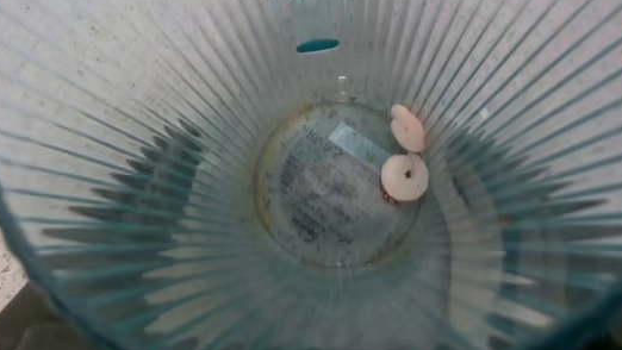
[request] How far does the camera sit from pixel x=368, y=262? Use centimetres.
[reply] 13.9 centimetres.
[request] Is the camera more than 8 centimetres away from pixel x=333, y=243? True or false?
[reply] True.
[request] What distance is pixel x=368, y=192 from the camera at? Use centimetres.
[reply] 14.4 centimetres.
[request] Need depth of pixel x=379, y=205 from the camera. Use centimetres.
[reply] 14.3 centimetres.
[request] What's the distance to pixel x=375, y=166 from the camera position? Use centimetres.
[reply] 14.6 centimetres.
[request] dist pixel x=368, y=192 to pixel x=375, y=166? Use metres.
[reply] 0.010 metres.
